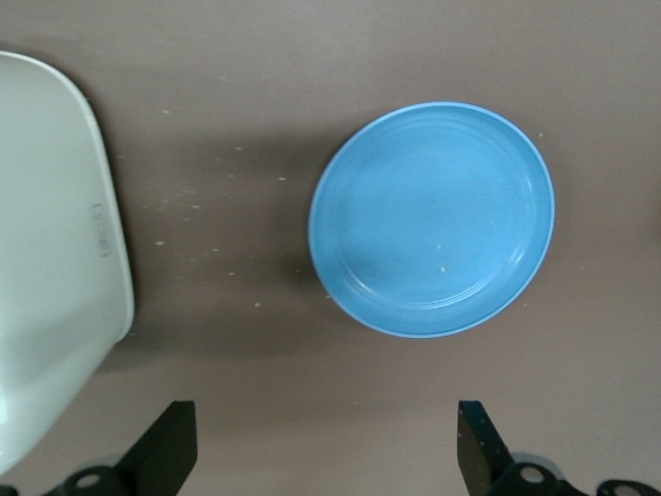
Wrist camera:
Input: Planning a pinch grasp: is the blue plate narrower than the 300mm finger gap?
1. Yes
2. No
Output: 1
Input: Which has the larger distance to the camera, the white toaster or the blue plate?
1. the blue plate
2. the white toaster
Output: 1
